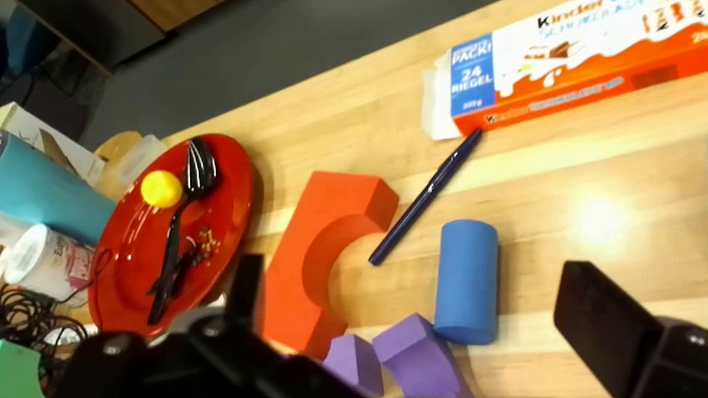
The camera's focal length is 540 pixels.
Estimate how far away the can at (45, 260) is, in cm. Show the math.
Physical size ≈ 10.4 cm
Endpoints: (12, 248), (91, 277)
Size in pixels = sqrt((91 - 12)^2 + (277 - 248)^2) = 84 px
Distance from the camera = focal length * physical size / size in pixels = 540 * 10.4 / 84 = 66.9 cm
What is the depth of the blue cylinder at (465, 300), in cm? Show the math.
Physical size ≈ 8.2 cm
Endpoints: (465, 344), (467, 220)
Size in pixels = sqrt((467 - 465)^2 + (344 - 220)^2) = 124 px
Distance from the camera = focal length * physical size / size in pixels = 540 * 8.2 / 124 = 35.7 cm
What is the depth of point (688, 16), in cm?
35.5
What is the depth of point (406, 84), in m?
0.53
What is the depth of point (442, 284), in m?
0.35
